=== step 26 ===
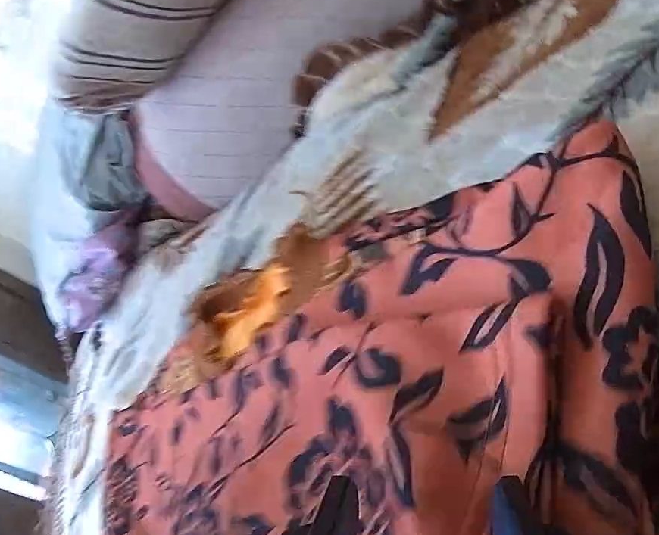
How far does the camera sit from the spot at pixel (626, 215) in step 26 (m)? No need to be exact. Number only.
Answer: 0.12
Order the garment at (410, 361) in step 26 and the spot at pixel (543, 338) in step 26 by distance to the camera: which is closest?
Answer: spot at pixel (543, 338) in step 26
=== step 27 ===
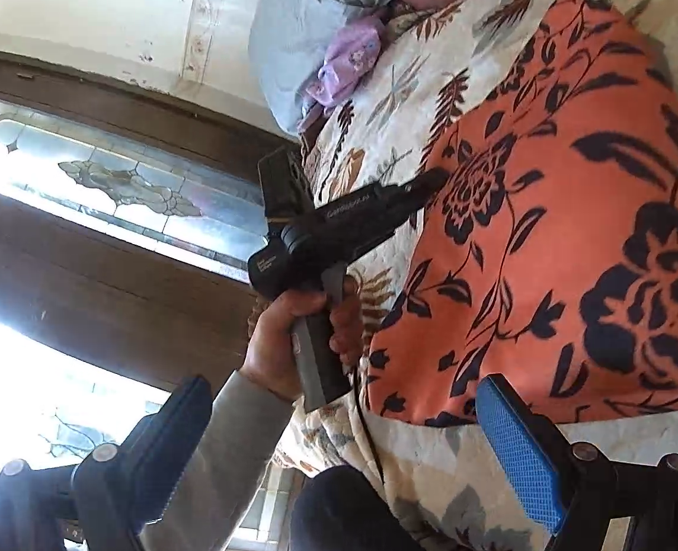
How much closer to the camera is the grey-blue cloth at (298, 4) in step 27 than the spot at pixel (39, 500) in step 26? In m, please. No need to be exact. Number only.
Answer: 0.33
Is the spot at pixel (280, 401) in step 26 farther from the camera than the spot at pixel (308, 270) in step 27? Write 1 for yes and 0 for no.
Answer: 0
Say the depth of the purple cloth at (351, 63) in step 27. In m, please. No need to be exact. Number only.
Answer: 0.62
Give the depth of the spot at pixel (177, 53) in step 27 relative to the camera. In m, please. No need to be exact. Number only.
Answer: 1.07
